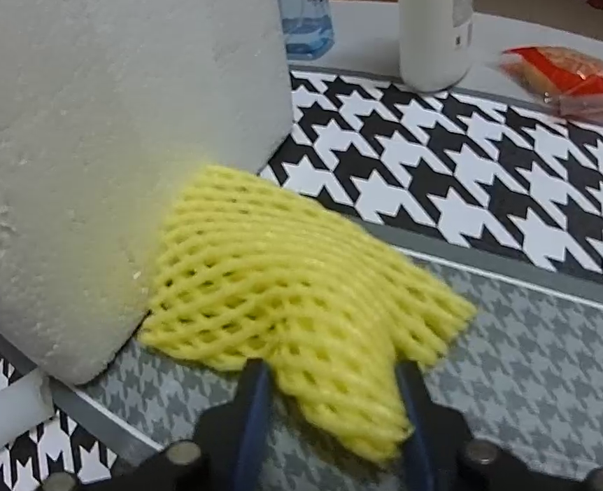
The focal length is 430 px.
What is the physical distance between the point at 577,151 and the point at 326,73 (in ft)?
0.518

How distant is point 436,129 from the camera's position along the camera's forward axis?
0.204 m

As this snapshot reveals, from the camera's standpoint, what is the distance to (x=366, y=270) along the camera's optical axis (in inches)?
5.06

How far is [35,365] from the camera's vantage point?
0.484ft

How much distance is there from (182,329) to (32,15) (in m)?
0.106

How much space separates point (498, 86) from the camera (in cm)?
22.5

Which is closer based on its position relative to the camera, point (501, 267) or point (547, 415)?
point (547, 415)

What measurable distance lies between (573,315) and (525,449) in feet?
0.171

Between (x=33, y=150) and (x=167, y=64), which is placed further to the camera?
(x=167, y=64)

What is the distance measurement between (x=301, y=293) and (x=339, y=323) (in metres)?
0.016

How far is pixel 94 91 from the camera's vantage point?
0.345 feet

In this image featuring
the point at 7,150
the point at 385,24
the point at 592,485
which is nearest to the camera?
the point at 592,485

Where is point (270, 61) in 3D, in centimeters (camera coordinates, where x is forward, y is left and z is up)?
(17.7, 1.5, 8.1)

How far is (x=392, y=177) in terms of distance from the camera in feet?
0.604

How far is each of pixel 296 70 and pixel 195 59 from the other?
145 mm

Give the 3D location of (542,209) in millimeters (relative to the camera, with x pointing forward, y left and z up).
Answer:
(159, -100, 16)

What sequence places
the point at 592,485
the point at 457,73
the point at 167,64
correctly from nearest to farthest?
the point at 592,485 → the point at 167,64 → the point at 457,73

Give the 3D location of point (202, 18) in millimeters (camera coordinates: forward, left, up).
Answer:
(132, 36, 79)

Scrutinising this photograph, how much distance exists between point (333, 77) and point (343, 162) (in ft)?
0.292

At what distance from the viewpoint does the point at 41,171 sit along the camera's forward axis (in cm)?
9.8

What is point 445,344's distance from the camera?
0.126m

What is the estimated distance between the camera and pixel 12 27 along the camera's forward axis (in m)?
0.075

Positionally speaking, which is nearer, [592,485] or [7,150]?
[592,485]
